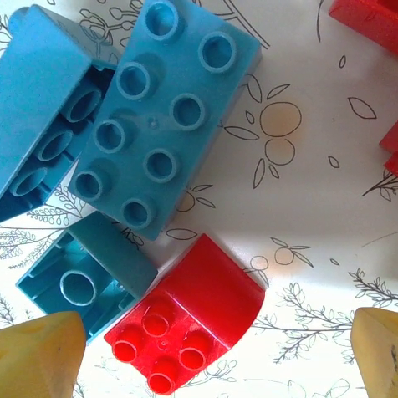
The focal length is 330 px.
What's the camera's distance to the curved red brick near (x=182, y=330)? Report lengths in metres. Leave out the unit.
0.107

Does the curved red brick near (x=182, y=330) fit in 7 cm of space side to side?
Yes

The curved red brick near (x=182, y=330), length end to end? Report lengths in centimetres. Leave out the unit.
5.0

